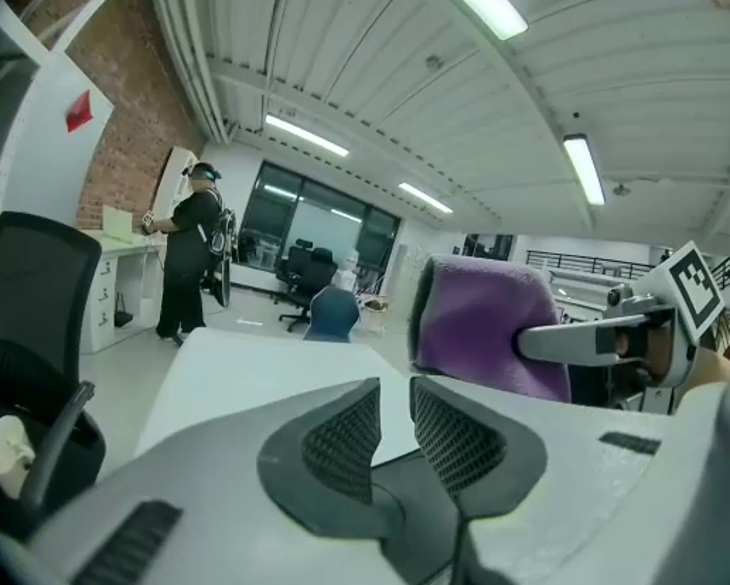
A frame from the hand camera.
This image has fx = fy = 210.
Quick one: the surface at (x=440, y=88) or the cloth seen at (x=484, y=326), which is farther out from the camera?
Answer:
the surface at (x=440, y=88)
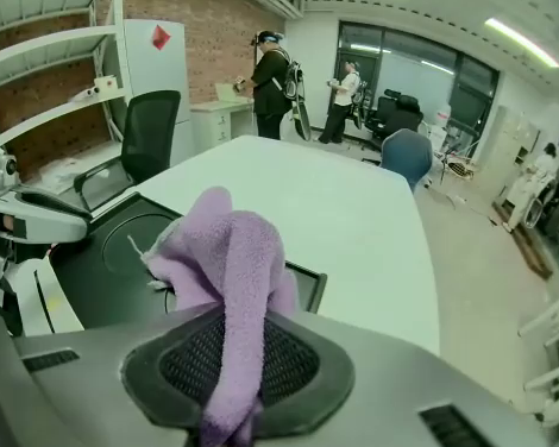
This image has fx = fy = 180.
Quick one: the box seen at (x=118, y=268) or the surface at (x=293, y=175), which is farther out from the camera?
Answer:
the surface at (x=293, y=175)
